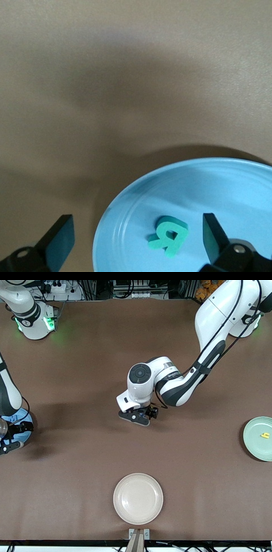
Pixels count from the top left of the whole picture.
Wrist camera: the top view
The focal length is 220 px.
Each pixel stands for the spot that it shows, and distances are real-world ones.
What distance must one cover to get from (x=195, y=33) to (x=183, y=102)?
0.05 m

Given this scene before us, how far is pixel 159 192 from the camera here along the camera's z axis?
0.18 meters

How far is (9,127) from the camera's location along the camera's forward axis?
195 millimetres

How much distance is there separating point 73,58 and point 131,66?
4.5 cm

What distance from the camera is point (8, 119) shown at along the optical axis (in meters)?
0.19

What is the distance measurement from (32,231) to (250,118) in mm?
223

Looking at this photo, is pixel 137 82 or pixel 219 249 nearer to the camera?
pixel 219 249

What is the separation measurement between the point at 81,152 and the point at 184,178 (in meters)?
0.09

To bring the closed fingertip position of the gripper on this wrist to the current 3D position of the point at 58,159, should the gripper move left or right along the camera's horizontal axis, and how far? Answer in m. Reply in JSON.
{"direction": "left", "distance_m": 0.069}

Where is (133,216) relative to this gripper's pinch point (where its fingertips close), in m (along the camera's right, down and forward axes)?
(-0.004, 0.009, 0.024)

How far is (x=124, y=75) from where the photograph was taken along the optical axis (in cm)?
16.4

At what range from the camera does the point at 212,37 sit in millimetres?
145

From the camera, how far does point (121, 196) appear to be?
6.48 inches

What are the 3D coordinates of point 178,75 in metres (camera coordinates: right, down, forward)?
(0.030, -0.043, 0.156)

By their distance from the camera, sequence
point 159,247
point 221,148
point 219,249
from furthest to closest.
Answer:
1. point 159,247
2. point 221,148
3. point 219,249

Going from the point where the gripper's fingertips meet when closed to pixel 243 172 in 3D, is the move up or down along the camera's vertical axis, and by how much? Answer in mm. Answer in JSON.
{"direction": "up", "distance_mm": 34}

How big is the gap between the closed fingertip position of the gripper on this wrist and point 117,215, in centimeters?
2.3

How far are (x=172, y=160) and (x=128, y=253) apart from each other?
0.320 feet

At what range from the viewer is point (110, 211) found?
170mm

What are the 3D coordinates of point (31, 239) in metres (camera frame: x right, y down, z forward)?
(-0.104, 0.103, 0.224)

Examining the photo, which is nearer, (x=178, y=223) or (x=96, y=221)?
(x=178, y=223)

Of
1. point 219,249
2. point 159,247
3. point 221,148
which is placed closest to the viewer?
point 219,249

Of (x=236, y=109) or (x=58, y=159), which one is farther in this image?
(x=58, y=159)

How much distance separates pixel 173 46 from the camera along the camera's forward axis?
151 millimetres

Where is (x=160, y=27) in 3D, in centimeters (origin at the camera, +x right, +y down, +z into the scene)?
(1.7, -7.5, 15.0)

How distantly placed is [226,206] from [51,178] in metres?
0.15

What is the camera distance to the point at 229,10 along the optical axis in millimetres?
138
